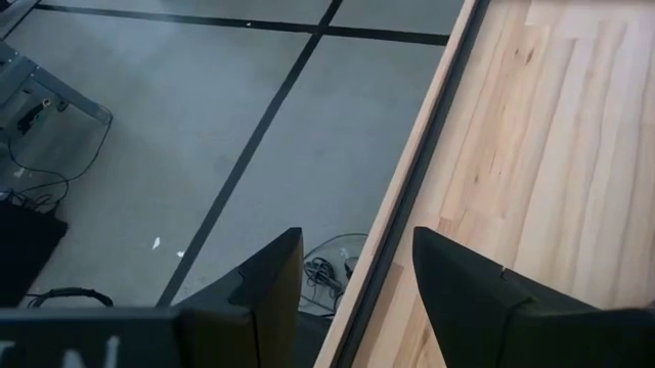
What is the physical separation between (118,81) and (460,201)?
269.5 centimetres

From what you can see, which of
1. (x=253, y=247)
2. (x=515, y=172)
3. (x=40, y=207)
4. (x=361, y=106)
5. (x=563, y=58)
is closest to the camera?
(x=515, y=172)

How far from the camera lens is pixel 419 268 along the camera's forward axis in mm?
100

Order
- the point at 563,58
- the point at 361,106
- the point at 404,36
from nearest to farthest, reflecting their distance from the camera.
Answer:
the point at 563,58
the point at 361,106
the point at 404,36

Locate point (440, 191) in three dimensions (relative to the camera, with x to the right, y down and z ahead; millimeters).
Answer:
(147, 6, 441)

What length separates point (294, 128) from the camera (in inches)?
66.59

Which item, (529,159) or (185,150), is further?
(185,150)

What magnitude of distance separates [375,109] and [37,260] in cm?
196.6

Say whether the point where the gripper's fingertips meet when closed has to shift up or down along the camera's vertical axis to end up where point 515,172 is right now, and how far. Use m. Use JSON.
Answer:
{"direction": "up", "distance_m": 0.038}

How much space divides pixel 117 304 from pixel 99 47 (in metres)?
2.20

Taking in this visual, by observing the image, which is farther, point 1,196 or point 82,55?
point 82,55

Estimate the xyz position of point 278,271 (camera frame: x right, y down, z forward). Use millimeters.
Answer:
(-11, 19, 74)

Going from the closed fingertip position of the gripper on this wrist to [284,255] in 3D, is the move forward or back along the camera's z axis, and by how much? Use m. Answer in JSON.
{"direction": "back", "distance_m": 0.026}

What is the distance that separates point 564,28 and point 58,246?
2.36m

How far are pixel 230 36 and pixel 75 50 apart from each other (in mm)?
1584

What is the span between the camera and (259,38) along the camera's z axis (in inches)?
82.92

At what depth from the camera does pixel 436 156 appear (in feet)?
1.52

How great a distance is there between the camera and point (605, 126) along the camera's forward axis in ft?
1.35

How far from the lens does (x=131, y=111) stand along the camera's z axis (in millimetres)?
2166

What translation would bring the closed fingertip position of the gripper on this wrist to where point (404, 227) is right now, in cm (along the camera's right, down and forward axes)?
(8.8, 3.3, 32.4)

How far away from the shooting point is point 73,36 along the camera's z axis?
2.88 m

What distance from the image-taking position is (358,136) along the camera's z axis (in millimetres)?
1550

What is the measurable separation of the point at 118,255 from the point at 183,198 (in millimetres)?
432

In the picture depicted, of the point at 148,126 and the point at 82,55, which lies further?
the point at 82,55

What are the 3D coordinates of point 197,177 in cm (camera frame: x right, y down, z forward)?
(-70.2, -5.3, 174.4)

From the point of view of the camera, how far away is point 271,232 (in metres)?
1.47

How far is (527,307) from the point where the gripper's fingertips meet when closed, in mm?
57
